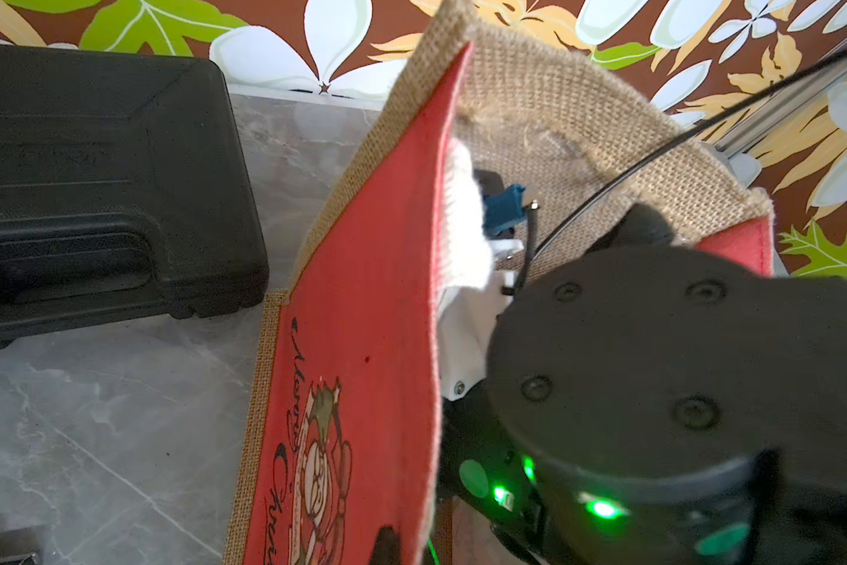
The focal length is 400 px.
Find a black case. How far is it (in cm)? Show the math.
Position in the image: (45, 194)
Edges: (51, 49), (51, 331)
Span in pixels = 331 - 49 = 282 px
Real span ≈ 18.6 cm
Depth = focal length · real span / span in pixels = 400 · 18.6 / 282 = 26.4 cm
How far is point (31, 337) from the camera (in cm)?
26.9
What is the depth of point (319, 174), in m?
0.394
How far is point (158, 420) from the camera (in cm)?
27.7
